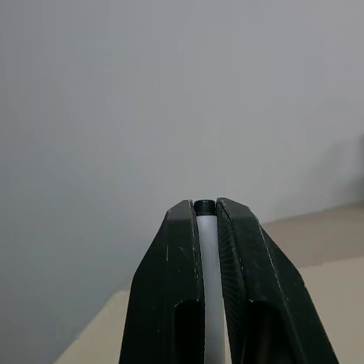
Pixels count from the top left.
the point at x=41, y=141 distance from lens: 759 mm
the point at x=138, y=273 depth estimate: 66 mm
the point at x=14, y=223 distance from lens: 831 mm
